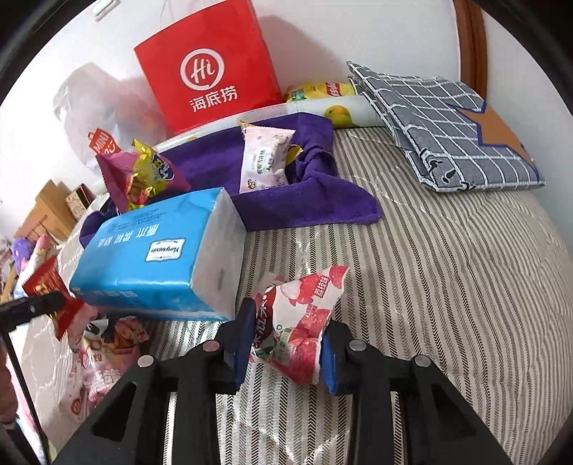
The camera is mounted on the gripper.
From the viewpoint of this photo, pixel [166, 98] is 30.6 centimetres away.
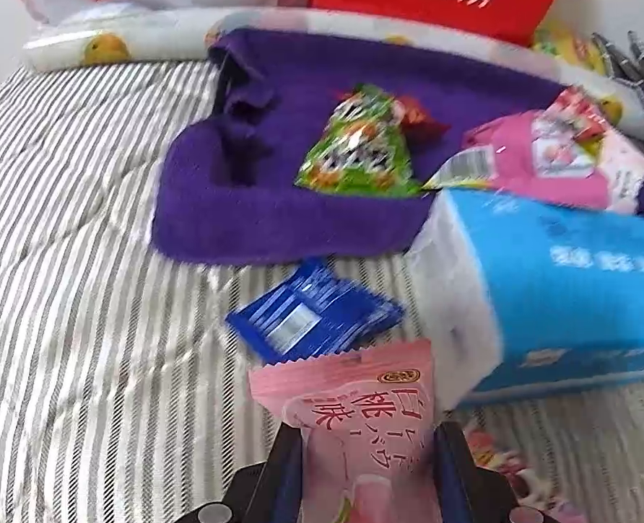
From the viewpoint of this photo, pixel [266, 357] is 17.6 centimetres away.
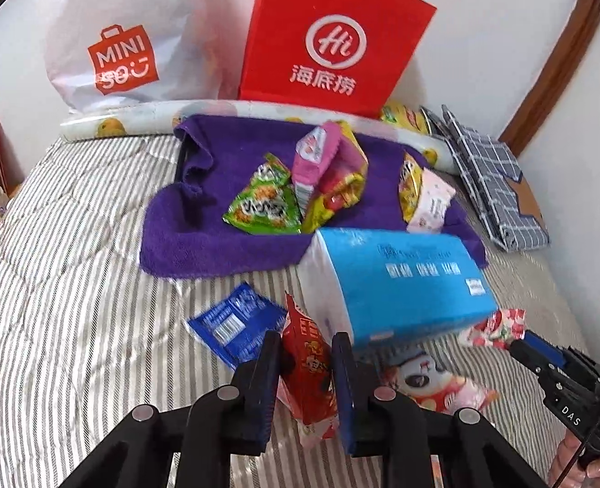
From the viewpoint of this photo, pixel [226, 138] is 33.0 centimetres away.
